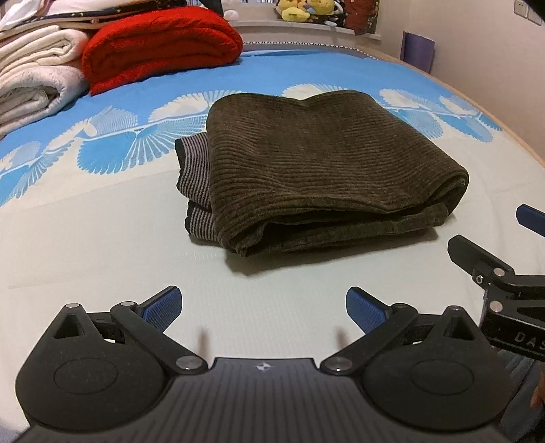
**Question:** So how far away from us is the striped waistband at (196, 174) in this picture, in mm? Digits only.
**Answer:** 244

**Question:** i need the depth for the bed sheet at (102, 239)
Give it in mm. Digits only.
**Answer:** 258

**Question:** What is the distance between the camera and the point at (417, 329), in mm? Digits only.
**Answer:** 74

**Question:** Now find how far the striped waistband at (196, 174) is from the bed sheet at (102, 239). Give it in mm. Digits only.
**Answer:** 143

